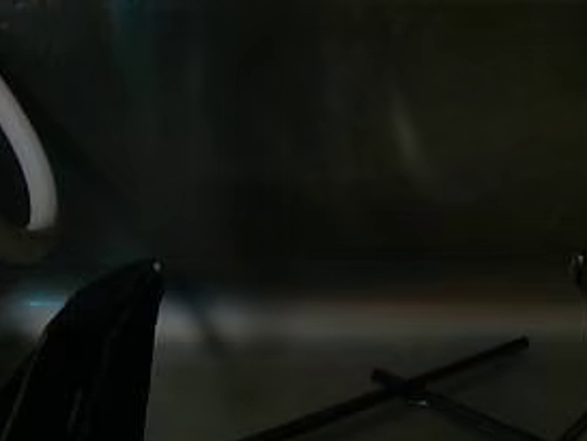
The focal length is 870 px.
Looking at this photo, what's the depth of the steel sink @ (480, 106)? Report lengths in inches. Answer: 16.1 inches
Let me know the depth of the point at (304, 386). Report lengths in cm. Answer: 45.0 centimetres
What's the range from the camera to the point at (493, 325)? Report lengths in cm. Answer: 47.5 centimetres
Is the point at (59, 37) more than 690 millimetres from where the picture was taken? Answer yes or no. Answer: no
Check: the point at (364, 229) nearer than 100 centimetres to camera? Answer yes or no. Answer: yes
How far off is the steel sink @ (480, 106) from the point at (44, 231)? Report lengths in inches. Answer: 8.5 inches
